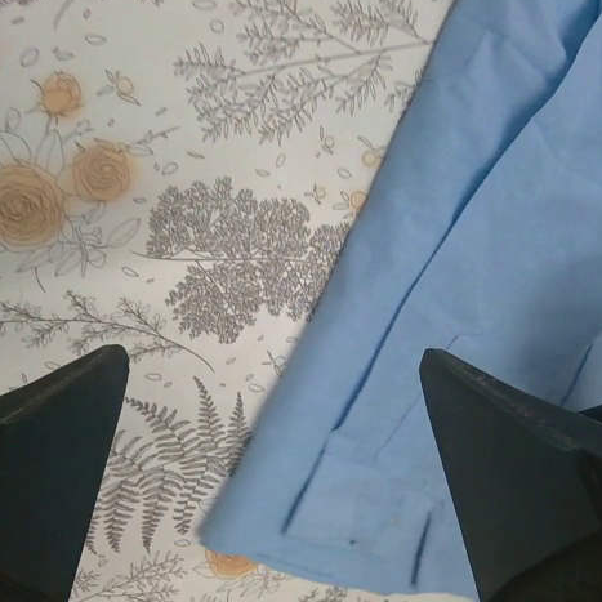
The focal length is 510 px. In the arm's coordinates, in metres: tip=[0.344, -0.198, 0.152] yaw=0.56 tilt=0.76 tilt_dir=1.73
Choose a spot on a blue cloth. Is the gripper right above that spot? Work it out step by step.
Blue cloth: pixel (524, 235)
Where the gripper would land: (189, 287)
Gap right in the picture: about 0.210 m
Gap up in the picture: about 0.025 m
Picture right, in the arm's axes = (cos(yaw), sin(yaw)) = (cos(0.56), sin(0.56)) = (0.847, 0.531)
Picture up, in the arm's axes = (-sin(yaw), cos(yaw)) = (-0.531, 0.847)
Move = gap right * picture right + gap up * picture up = 0.210 * (0.847, 0.531) + 0.025 * (-0.531, 0.847) = (0.165, 0.133) m
Goal = tip + move = (0.344, -0.198) + (0.165, 0.133) = (0.509, -0.065) m
Length of the move = sqrt(0.165^2 + 0.133^2) = 0.212 m
Lined up (within 0.02 m)? 0.212 >= 0.02, so no
